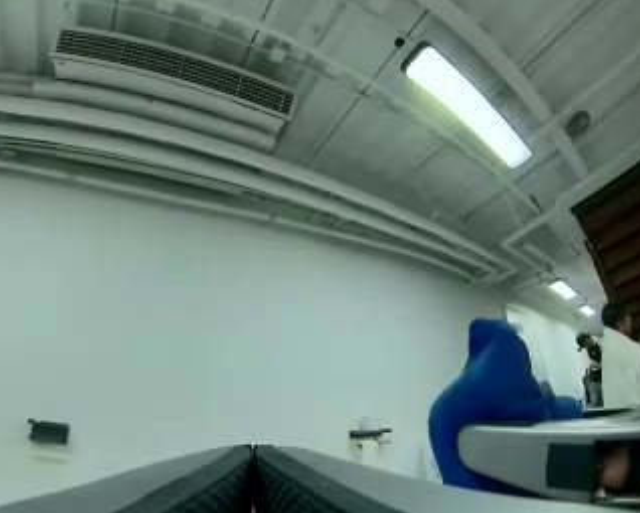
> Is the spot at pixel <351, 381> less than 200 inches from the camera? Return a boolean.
True
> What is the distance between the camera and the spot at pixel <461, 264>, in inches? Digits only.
140.8
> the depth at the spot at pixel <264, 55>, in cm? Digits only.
170.7
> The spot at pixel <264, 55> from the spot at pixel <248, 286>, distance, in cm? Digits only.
149.1
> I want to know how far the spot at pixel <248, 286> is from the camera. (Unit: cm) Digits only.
201.2
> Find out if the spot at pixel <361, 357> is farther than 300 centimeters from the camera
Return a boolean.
False
